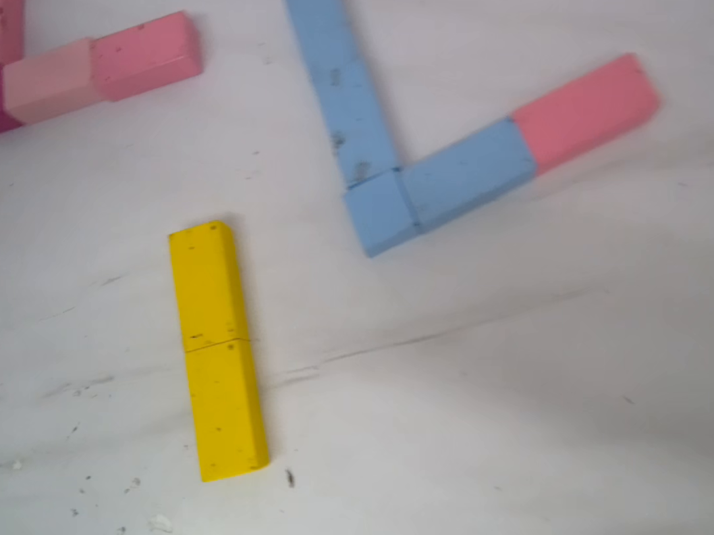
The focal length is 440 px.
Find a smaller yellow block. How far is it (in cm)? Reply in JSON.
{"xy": [232, 452], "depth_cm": 21.1}
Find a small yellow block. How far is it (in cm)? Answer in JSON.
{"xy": [202, 247], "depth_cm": 22.8}
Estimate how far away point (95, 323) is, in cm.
24.8
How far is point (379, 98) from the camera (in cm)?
24.0
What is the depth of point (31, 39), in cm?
28.2
